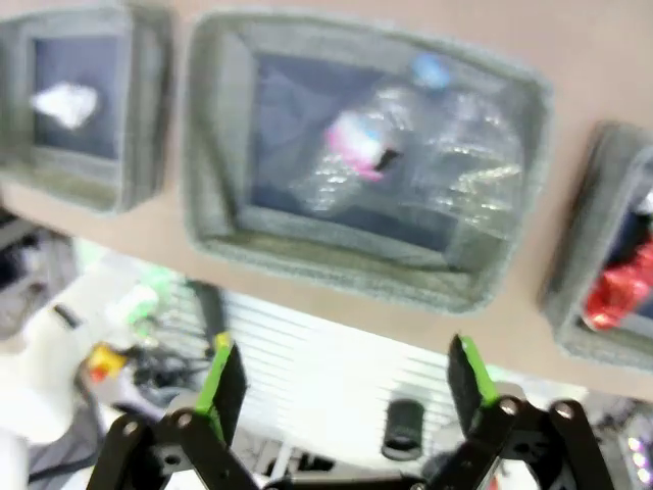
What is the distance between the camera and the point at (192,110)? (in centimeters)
28.6
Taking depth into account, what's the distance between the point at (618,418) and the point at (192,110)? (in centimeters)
228.2
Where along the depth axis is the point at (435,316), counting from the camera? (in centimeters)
41.0
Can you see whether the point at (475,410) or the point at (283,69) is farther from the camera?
point at (283,69)
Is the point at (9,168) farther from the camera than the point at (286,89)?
yes
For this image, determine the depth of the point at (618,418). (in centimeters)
143.2
